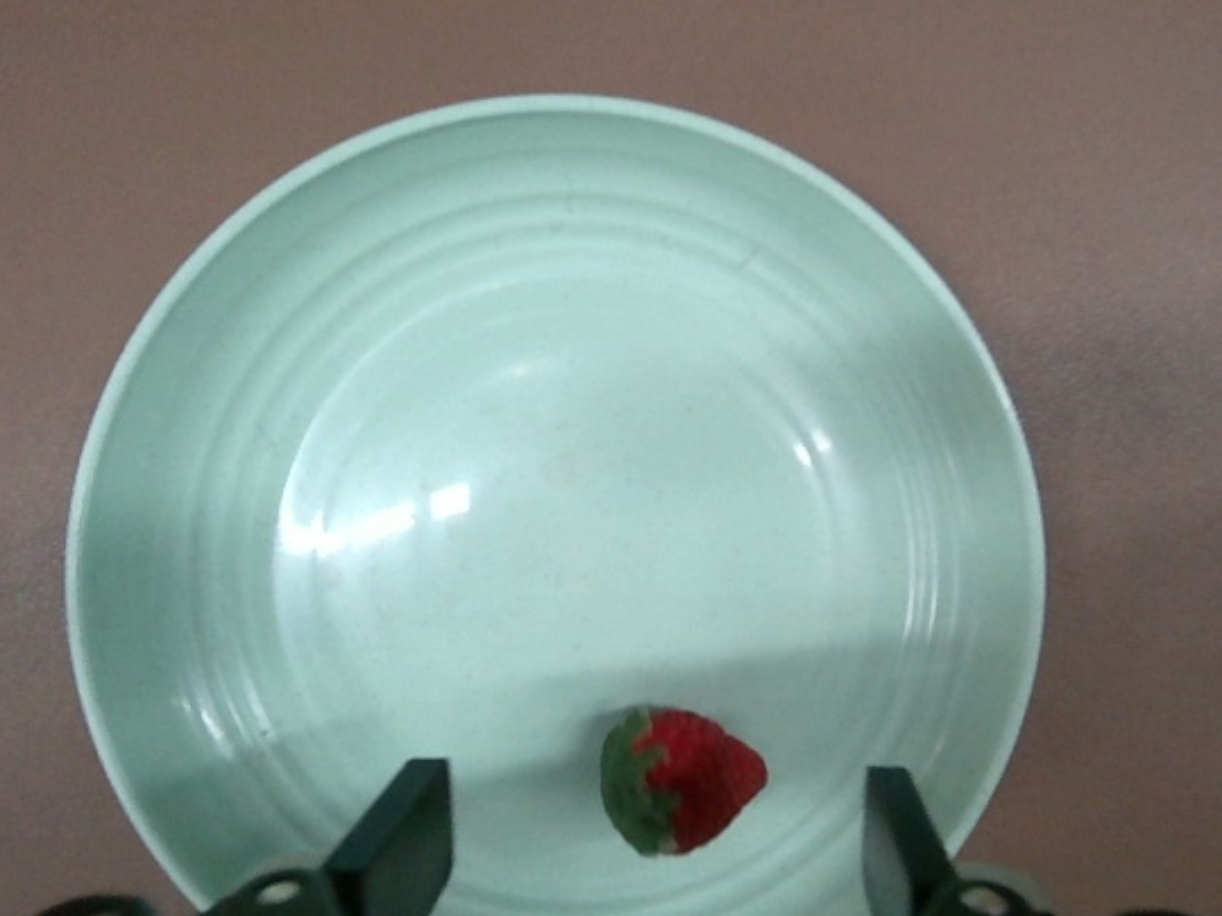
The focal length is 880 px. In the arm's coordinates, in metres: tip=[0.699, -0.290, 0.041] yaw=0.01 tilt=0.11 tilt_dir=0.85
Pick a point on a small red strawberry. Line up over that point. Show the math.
Small red strawberry: pixel (676, 776)
Going straight down, the gripper lands at: (656, 802)
Offset right in the image: about 0.004 m
Offset up in the image: about 0.005 m
Image right, in the arm's axes = (cos(yaw), sin(yaw)) = (cos(0.01), sin(0.01)) = (1.000, 0.010)
Image up, in the arm's axes = (-sin(yaw), cos(yaw)) = (-0.010, 1.000)
Move = offset right * image right + offset up * image up = 0.004 * (1.000, 0.010) + 0.005 * (-0.010, 1.000) = (0.004, 0.005) m
Target = tip + move = (0.699, -0.290) + (0.004, 0.005) = (0.703, -0.285) m
Length of the move = sqrt(0.004^2 + 0.005^2) = 0.006 m
Lined up before moving (within 0.02 m)? 0.006 < 0.02, so yes
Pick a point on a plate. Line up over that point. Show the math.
Plate: pixel (556, 413)
Going straight down, the gripper lands at: (656, 802)
Offset right in the image: about -0.021 m
Offset up in the image: about 0.081 m
Image right, in the arm's axes = (cos(yaw), sin(yaw)) = (cos(0.01), sin(0.01)) = (1.000, 0.010)
Image up, in the arm's axes = (-sin(yaw), cos(yaw)) = (-0.010, 1.000)
Move = offset right * image right + offset up * image up = -0.021 * (1.000, 0.010) + 0.081 * (-0.010, 1.000) = (-0.022, 0.081) m
Target = tip + move = (0.699, -0.290) + (-0.022, 0.081) = (0.677, -0.209) m
Length of the move = sqrt((-0.022)^2 + 0.081^2) = 0.084 m
Lined up before moving (within 0.02 m)? 0.084 >= 0.02, so no
